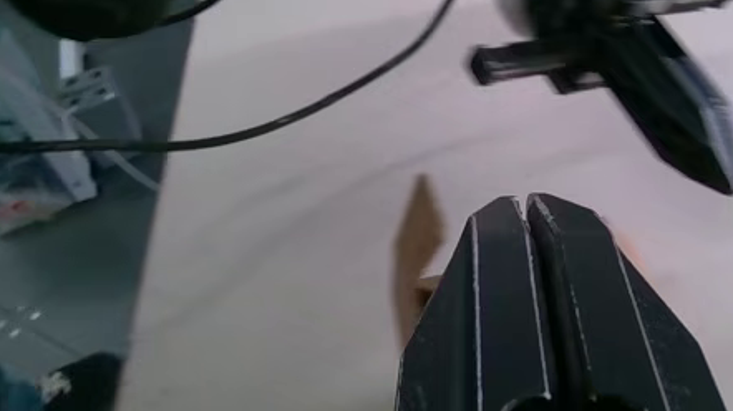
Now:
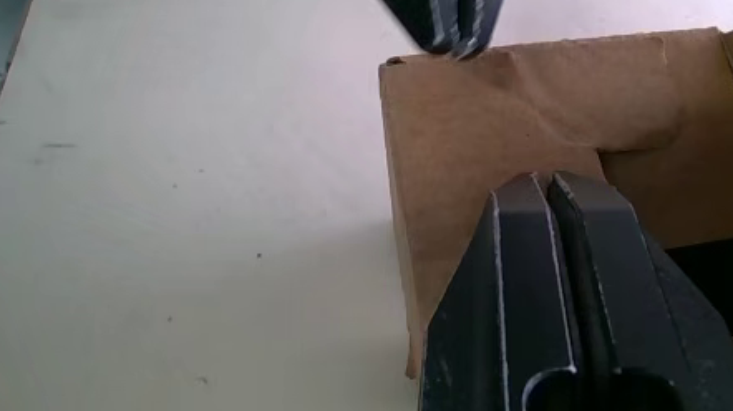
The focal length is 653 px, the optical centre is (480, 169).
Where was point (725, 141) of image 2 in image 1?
hidden
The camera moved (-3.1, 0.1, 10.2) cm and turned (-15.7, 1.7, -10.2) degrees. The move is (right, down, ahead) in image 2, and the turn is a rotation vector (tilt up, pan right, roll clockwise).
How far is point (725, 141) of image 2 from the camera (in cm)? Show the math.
Same point in image 1: hidden, so can't triangulate
Depth by eye ≈ 11.7 cm
